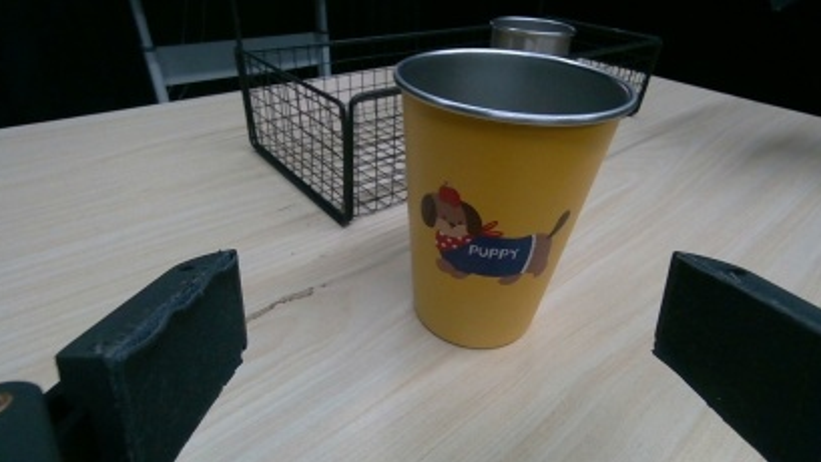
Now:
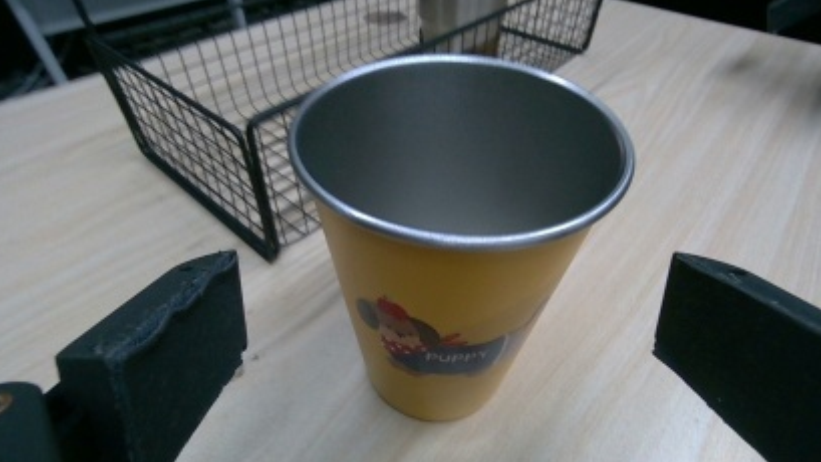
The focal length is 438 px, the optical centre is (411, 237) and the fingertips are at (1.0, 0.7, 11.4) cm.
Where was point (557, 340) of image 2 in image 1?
[581, 310]
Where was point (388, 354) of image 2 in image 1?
[438, 255]
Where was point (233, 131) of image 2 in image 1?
[338, 103]
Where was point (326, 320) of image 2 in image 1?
[384, 268]
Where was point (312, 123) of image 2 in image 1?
[408, 71]
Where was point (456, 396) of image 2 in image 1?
[488, 315]
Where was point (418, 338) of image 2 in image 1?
[465, 227]
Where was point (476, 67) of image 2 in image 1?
[531, 58]
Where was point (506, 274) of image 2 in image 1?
[537, 157]
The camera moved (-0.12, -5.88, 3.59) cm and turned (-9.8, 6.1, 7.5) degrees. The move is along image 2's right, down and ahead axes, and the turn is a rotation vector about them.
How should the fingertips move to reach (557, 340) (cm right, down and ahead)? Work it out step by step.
In image 1: (581, 310)
Lens distortion: small
Corrected for the turn = (581, 310) rotated by (9.8, -6.1, -7.5) degrees = (531, 215)
Disparity in y = 215 − 340 = -125 px
Pixels from centre = 215 − 237 = -22 px
Depth = (focal length × move down − pixels from centre × move ahead) ÷ disparity = (438 × (-5.88) − (-22) × 3.59) ÷ (-125) = (-2575.44 − (-78.98)) ÷ (-125) = -2496.46 ÷ (-125) = 20.0 cm
Right of the camera = (x − centre x) × depth ÷ focal length = (557 − 411) × 20.0 ÷ 438 = 6.7 cm
Down from the camera = (y − centre y) × depth ÷ focal length = (340 − 237) × 20.0 ÷ 438 = 4.7 cm
Offset = (right, down, depth) − fingertips = (6.7, 4.7, 20.0) − (1.0, 0.7, 11.4) = (5.7, 4.0, 8.6) cm
Is that point where the fingertips would close? no
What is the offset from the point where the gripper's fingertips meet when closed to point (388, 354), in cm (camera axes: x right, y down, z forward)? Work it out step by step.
In image 1: (438, 255)
Lens distortion: small
Corrected for the turn = (438, 255) rotated by (9.8, -6.1, -7.5) degrees = (389, 179)
Disparity in y = 179 − 354 = -175 px
Pixels from centre = 179 − 237 = -58 px
Depth = (focal length × move down − pixels from centre × move ahead) ÷ disparity = (438 × (-5.88) − (-58) × 3.59) ÷ (-175) = (-2575.44 − (-208.22)) ÷ (-175) = -2367.22 ÷ (-175) = 13.5 cm
Right of the camera = (x − centre x) × depth ÷ focal length = (388 − 411) × 13.5 ÷ 438 = -0.7 cm
Down from the camera = (y − centre y) × depth ÷ focal length = (354 − 237) × 13.5 ÷ 438 = 3.6 cm
Offset = (right, down, depth) − fingertips = (-0.7, 3.6, 13.5) − (1.0, 0.7, 11.4) = (-1.7, 2.9, 2.1) cm
Is that point where the fingertips would close? no
